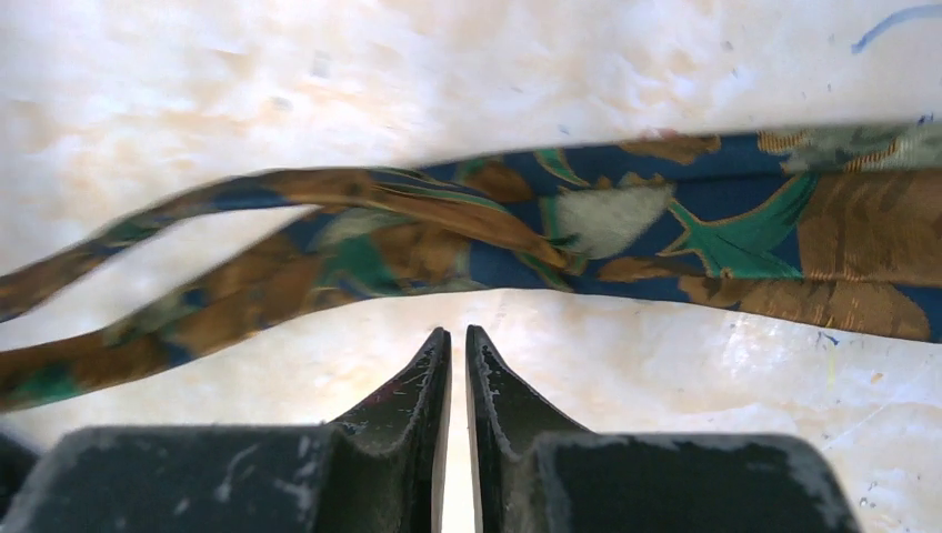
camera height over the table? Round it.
17 centimeters
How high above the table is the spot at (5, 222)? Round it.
0 centimeters
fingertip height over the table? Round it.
5 centimeters
